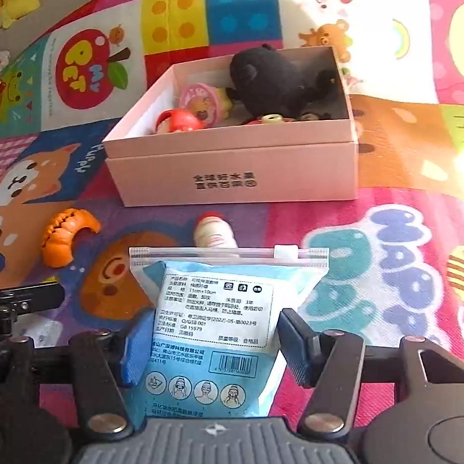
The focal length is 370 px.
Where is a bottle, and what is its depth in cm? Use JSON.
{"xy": [212, 231], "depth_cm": 24.1}
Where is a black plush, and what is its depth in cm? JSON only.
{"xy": [269, 84], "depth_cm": 33.7}
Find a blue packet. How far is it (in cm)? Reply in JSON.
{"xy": [217, 363], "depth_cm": 11.4}
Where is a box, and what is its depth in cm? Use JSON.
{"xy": [297, 160], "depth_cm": 25.5}
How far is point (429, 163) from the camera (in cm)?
29.6
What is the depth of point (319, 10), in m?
0.396
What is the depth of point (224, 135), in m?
0.256
